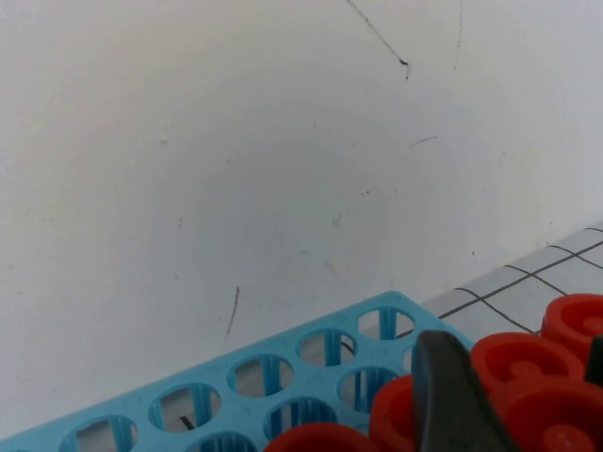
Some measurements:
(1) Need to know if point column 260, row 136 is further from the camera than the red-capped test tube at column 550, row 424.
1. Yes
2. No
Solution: 1. Yes
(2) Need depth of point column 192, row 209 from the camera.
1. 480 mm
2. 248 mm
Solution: 2. 248 mm
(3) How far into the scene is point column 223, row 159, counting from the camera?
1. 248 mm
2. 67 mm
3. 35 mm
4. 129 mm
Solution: 1. 248 mm
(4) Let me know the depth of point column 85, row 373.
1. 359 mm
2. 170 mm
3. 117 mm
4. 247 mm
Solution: 4. 247 mm
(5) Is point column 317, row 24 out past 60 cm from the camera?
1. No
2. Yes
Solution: 1. No
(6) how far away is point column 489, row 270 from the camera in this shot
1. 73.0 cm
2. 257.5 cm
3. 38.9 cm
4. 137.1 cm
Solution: 3. 38.9 cm
